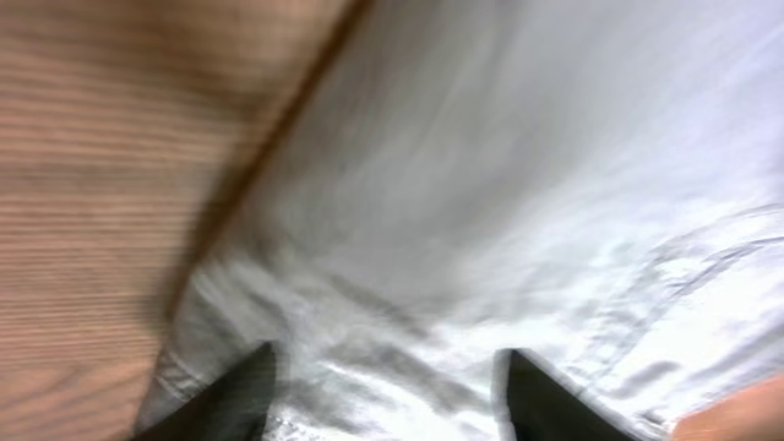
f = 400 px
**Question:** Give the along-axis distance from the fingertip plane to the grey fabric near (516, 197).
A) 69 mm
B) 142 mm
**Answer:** A

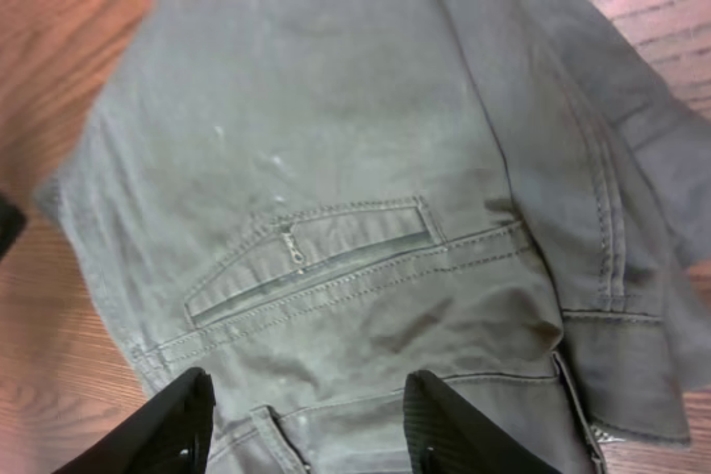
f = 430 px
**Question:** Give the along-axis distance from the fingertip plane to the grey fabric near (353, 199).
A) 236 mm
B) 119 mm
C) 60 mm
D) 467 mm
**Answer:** B

